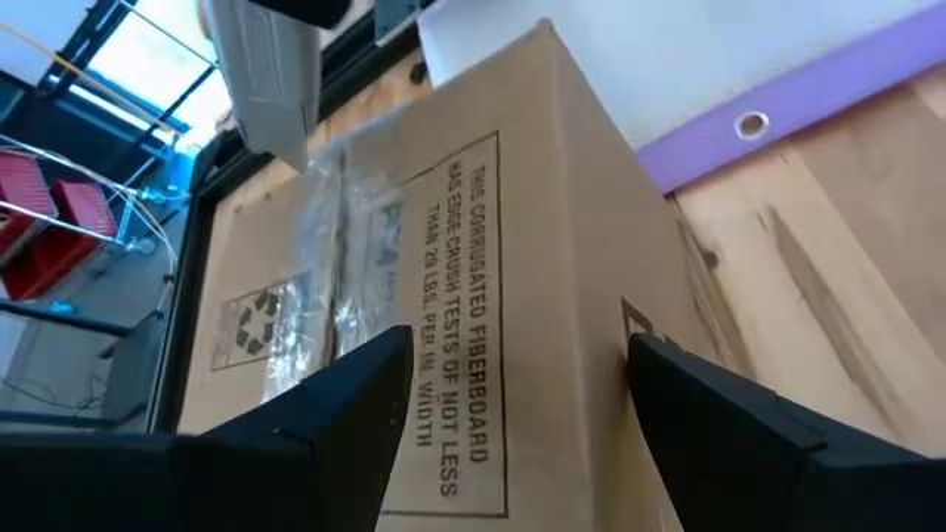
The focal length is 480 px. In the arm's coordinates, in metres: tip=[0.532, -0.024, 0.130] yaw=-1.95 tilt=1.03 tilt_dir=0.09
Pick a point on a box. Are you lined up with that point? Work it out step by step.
Box: at (442, 296)
Spot straight below the gripper: (521, 354)
Offset right in the image ≈ -0.015 m
Offset up in the image ≈ 0.016 m
Image right, in the arm's axes = (cos(yaw), sin(yaw)) = (cos(-1.95), sin(-1.95)) = (-0.370, -0.929)
Image up, in the arm's axes = (-sin(yaw), cos(yaw)) = (0.929, -0.370)
Move = offset right × image right + offset up × image up = -0.015 × (-0.370, -0.929) + 0.016 × (0.929, -0.370) = (0.020, 0.008) m
New position = tip + move = (0.532, -0.024) + (0.020, 0.008) = (0.552, -0.016) m
Distance to move = √(0.020² + 0.008²) = 0.022 m
Lined up (within 0.02 m)? 0.022 ≥ 0.02, so no
